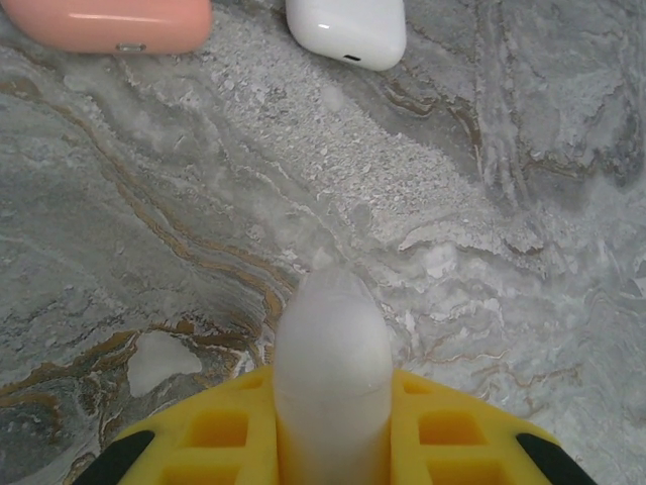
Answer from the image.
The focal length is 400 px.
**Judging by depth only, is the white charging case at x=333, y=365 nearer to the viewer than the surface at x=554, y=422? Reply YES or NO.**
YES

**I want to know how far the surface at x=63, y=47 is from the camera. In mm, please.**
117

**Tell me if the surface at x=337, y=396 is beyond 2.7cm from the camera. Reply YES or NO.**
YES

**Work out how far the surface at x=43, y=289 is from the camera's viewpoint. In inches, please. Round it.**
4

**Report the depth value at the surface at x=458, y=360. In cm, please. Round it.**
19

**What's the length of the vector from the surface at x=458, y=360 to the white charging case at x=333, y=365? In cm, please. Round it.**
15

